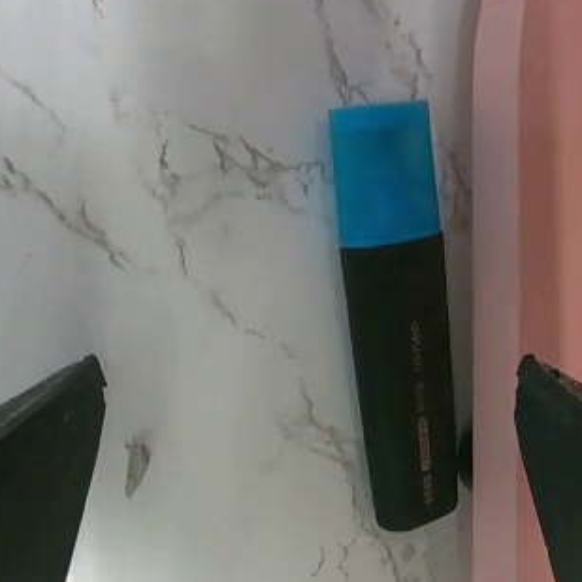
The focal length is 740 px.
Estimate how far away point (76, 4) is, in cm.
14.8
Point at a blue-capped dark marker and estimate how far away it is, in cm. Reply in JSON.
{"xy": [387, 198], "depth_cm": 17.0}
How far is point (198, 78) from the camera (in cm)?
16.2
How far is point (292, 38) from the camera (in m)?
0.172
